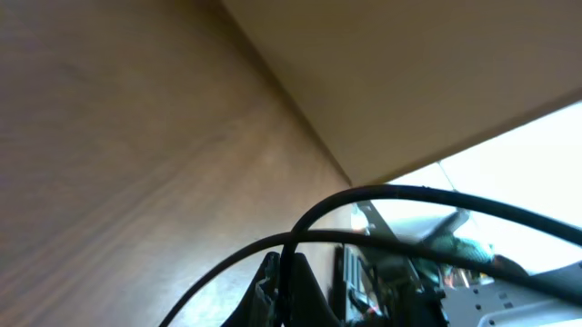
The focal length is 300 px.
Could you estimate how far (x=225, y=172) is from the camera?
0.426 m

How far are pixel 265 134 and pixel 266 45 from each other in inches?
12.84

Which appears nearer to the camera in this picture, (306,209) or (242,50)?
(306,209)

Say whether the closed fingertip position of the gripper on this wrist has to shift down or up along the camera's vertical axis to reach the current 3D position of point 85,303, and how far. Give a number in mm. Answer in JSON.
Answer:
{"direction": "down", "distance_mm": 68}

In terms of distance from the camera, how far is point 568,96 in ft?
2.200

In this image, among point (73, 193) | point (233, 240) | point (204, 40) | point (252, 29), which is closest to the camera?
point (73, 193)

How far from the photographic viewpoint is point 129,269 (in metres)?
0.251

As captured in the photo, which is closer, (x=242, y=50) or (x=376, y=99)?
(x=242, y=50)

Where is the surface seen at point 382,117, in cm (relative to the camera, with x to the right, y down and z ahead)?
(24.7, -12.6, 80.3)

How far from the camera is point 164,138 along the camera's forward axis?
358mm

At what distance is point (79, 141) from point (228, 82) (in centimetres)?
33.9

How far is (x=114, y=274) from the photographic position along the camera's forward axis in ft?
0.783

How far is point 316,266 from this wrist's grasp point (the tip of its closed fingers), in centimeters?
44.0

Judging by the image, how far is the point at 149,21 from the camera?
0.453 m

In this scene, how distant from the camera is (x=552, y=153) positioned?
2.684ft

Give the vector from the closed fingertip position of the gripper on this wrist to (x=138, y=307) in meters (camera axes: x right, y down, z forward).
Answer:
(-0.125, 0.085, 0.147)

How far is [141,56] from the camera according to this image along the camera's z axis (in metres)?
0.397

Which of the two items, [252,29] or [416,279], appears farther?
[252,29]

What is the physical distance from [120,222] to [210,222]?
0.356 ft

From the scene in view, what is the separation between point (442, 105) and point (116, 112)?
0.723 meters

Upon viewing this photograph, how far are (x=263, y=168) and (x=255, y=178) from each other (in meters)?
0.041

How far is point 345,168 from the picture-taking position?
90.6cm

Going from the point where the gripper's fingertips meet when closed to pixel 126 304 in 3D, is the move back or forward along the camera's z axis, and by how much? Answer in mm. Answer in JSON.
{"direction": "forward", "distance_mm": 140}

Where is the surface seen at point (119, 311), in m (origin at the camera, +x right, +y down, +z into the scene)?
(-0.135, 0.116, 0.229)

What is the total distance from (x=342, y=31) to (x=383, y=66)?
135mm

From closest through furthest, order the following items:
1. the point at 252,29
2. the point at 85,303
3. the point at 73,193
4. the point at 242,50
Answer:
1. the point at 85,303
2. the point at 73,193
3. the point at 242,50
4. the point at 252,29

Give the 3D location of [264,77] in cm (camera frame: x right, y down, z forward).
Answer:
(-6.9, -21.6, 73.9)
